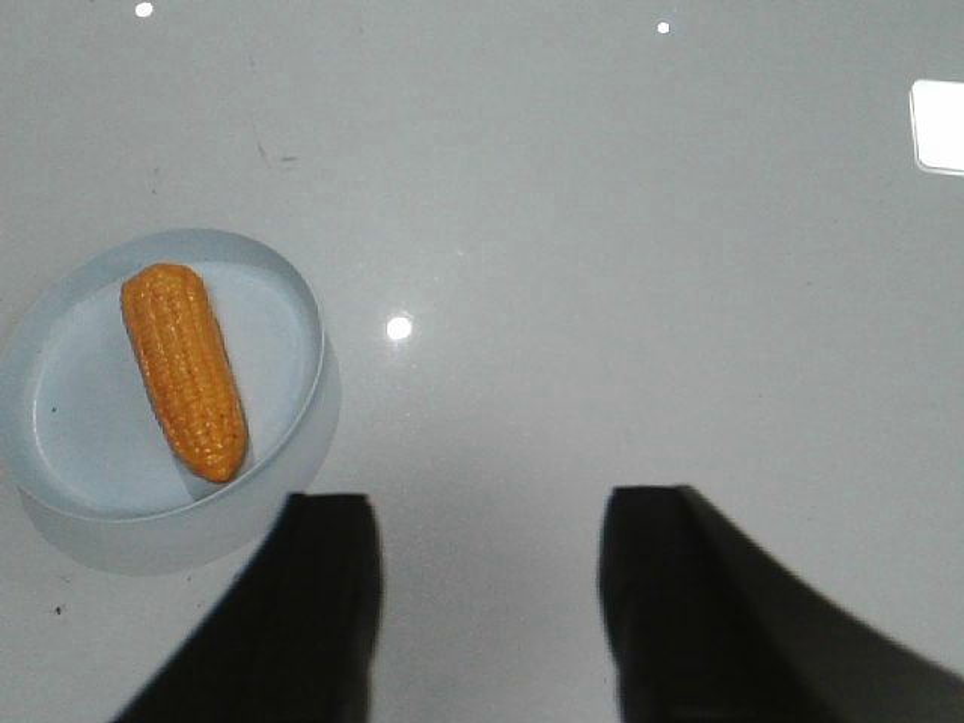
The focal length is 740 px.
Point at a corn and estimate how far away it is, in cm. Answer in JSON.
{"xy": [169, 315], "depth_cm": 40.6}
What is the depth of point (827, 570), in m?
0.366
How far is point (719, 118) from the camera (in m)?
0.519
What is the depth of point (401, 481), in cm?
39.9
